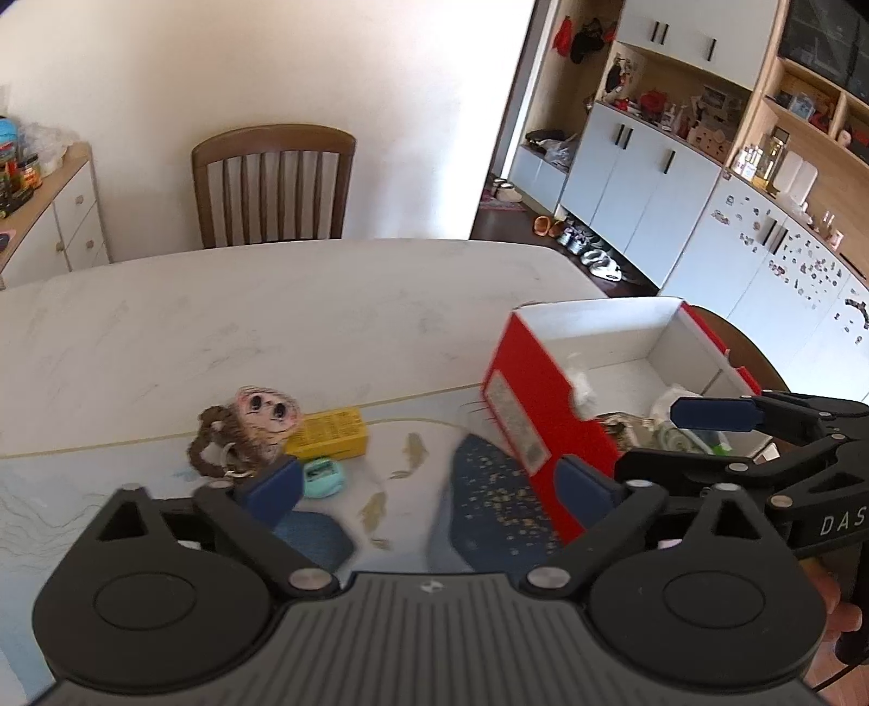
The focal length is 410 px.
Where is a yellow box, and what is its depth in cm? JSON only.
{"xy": [336, 435], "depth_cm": 31.7}
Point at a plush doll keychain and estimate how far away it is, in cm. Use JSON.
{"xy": [251, 430], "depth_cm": 27.5}
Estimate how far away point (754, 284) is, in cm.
147.2
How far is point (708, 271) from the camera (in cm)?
170.9
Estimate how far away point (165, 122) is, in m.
0.788
